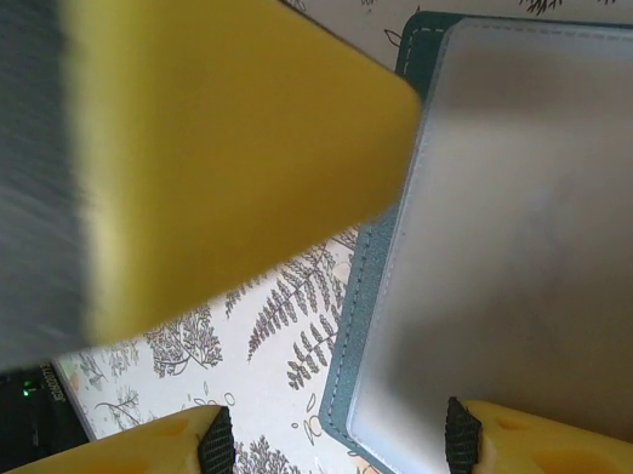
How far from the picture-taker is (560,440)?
70 mm

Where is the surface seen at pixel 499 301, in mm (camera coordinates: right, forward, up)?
(34, 88, -12)

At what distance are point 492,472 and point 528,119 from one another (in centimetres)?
5.8

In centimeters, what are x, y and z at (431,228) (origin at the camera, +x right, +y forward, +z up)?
(2.4, 9.8, 0.2)

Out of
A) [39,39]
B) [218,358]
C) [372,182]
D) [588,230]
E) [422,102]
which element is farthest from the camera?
[218,358]

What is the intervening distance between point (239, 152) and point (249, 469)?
5.98 inches

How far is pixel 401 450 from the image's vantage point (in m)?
0.114

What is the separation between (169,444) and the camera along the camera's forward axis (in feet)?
0.240

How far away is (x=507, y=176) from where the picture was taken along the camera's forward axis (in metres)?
0.085

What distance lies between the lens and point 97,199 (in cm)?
3.6

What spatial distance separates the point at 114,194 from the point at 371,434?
0.104 meters

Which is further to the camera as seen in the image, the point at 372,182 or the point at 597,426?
the point at 597,426

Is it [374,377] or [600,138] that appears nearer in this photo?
[600,138]

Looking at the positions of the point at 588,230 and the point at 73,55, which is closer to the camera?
the point at 73,55

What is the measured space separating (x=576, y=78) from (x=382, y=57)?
0.053 metres

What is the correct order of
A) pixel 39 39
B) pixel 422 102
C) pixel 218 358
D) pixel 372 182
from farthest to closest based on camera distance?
1. pixel 218 358
2. pixel 422 102
3. pixel 372 182
4. pixel 39 39

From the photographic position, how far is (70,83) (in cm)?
3.3

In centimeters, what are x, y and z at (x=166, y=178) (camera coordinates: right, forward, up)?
(-1.2, 3.7, 0.5)

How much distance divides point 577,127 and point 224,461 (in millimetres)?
85

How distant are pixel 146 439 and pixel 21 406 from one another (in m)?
0.288

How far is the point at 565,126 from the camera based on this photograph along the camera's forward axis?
77 mm

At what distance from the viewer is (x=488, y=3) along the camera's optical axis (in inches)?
3.79

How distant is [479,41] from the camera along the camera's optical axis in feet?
0.280
